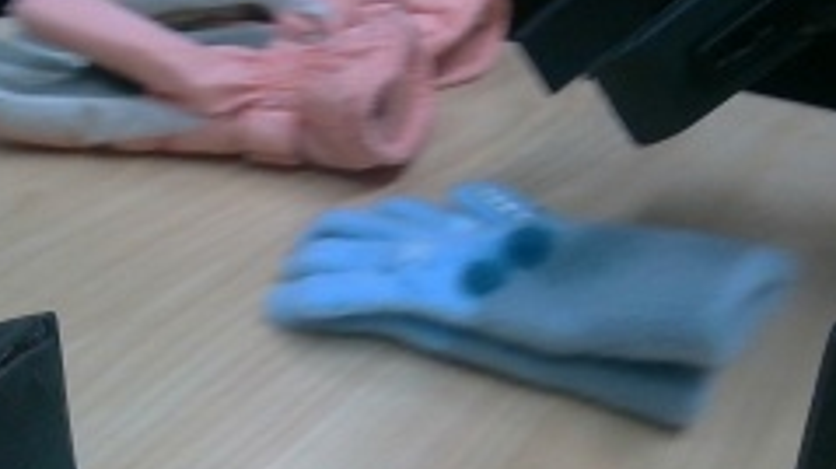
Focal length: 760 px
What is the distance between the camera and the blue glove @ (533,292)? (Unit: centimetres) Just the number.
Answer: 20.6
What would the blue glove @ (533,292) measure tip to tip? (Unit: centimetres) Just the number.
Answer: 13.4
